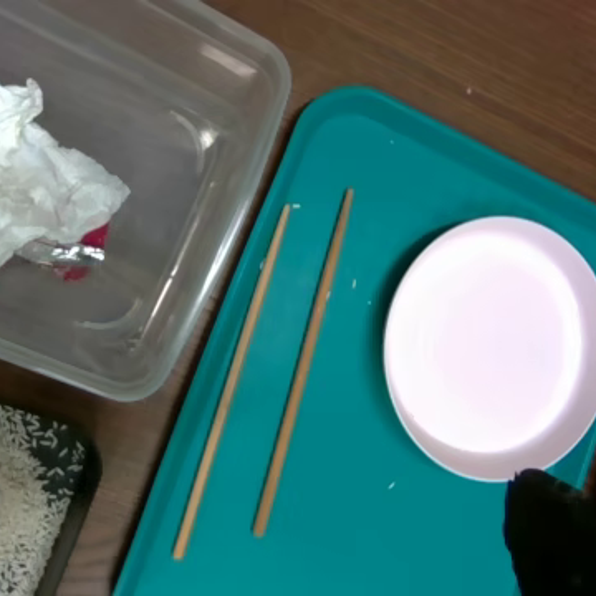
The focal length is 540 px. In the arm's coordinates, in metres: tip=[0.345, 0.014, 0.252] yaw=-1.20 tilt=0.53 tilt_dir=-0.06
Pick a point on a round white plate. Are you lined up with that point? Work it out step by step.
Round white plate: pixel (499, 345)
Where the gripper would land: (158, 364)
Error right in the picture ≈ 0.249 m
Error up in the picture ≈ 0.007 m
Picture right, in the arm's axes = (cos(yaw), sin(yaw)) = (cos(-1.20), sin(-1.20)) = (0.362, -0.932)
Picture up, in the arm's axes = (-sin(yaw), cos(yaw)) = (0.932, 0.362)
Move = error right × picture right + error up × picture up = 0.249 × (0.362, -0.932) + 0.007 × (0.932, 0.362) = (0.097, -0.230) m
New position = tip + move = (0.345, 0.014) + (0.097, -0.230) = (0.442, -0.216) m
Distance to move = √(0.097² + (-0.230)²) = 0.250 m
Lined up (within 0.02 m)? 0.250 ≥ 0.02, so no
